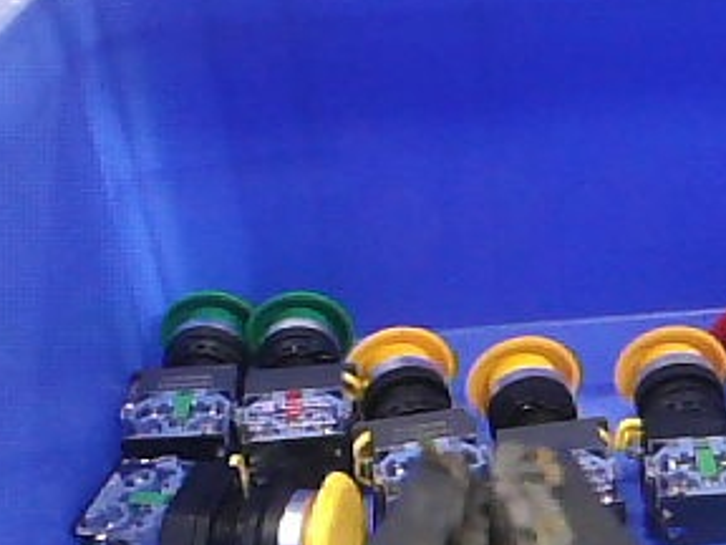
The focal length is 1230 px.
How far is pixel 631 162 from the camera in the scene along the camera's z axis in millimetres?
441

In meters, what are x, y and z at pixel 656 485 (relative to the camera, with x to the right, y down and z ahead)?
(0.086, 0.063, 0.358)

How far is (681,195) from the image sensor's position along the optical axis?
17.60 inches

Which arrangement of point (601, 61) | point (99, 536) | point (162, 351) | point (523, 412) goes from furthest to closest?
point (162, 351), point (601, 61), point (523, 412), point (99, 536)

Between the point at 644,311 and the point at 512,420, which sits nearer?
the point at 512,420

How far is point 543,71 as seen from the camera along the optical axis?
42.6 cm

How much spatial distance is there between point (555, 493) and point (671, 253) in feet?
1.20

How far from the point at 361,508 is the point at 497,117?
148mm

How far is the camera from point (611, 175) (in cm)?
44.4

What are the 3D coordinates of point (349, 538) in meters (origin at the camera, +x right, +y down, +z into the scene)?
(-0.004, 0.077, 0.360)

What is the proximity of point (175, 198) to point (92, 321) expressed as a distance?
0.07 meters

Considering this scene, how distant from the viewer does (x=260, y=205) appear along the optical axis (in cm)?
45.4

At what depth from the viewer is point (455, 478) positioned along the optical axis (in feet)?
0.37

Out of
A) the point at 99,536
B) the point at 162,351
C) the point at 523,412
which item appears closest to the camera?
the point at 99,536

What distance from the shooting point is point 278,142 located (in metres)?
0.44

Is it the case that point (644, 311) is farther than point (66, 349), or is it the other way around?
point (644, 311)

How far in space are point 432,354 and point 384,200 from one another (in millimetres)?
63

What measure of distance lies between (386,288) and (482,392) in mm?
72

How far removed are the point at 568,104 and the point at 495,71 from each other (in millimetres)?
29

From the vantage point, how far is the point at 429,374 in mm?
408

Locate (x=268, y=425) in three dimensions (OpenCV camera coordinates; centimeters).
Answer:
(-2.9, 4.8, 39.5)

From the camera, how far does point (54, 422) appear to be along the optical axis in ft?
1.17

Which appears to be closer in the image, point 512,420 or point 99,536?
point 99,536
